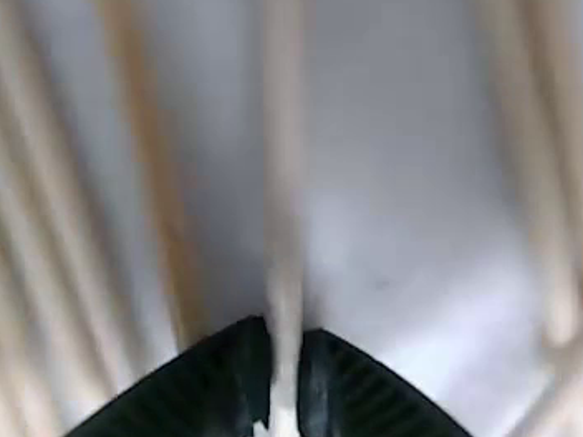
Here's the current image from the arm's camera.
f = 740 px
Who is nearer to the camera, the point at (110, 17) or the point at (189, 333)?
[A] the point at (189, 333)
[B] the point at (110, 17)
Answer:
[B]
Please tell me the depth of the single chopstick at pixel (285, 149) as seen from the camera.
[A] 85.5 cm
[B] 12.2 cm
[C] 44.7 cm
[D] 23.4 cm
Answer:
[B]
How far is the point at (158, 60) from me, looking through this camera?
[A] 6.0 cm
[B] 11.7 cm
Answer:
[B]
How far apart are the single chopstick at pixel (285, 149) and the point at (187, 19) in real space, point to point?
[A] 11.7 cm
[B] 5.5 cm
[C] 2.6 cm
Answer:
[C]
How far away does the point at (307, 110) sit from the point where this was shot?
[A] 22.5 cm
[B] 12.0 cm
Answer:
[B]
How far into the scene is the point at (163, 315), counting from the camera?
[A] 13.5 cm
[B] 28.2 cm
[C] 6.4 cm
Answer:
[A]
